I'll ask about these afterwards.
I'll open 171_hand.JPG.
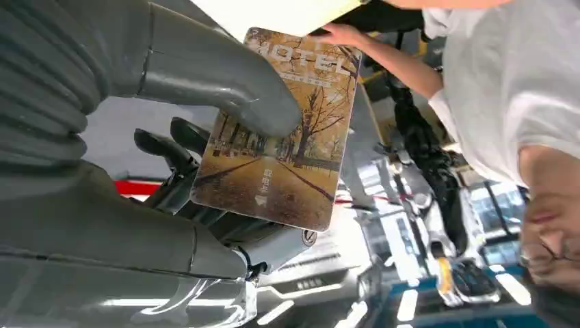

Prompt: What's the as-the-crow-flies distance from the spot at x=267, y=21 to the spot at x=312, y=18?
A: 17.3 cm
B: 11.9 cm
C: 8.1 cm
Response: C

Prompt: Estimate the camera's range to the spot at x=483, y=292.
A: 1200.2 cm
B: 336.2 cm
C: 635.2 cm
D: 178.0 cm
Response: D

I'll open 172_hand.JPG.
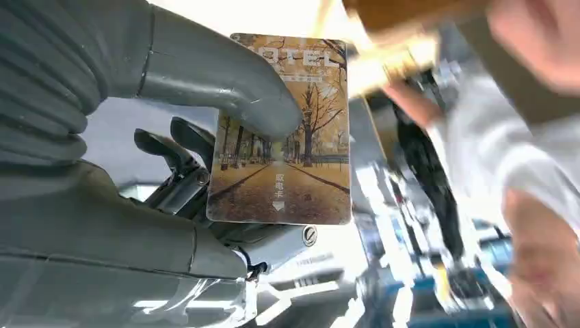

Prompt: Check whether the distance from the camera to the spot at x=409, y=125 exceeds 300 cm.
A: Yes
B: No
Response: B

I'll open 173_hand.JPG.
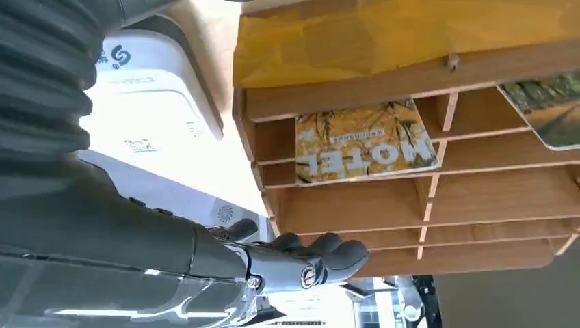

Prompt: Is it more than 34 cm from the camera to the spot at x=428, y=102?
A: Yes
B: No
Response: B

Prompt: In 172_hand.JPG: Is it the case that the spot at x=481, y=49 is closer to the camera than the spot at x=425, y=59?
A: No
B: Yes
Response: B

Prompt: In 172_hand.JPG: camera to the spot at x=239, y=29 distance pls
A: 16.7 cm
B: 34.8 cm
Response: B

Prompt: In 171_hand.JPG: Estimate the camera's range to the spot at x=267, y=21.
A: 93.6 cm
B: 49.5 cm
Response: B

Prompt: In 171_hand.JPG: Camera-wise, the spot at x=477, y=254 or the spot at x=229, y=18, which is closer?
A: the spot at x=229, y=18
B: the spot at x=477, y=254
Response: A

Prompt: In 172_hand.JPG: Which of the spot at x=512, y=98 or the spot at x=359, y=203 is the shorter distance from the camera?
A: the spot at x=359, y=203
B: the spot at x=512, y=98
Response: B

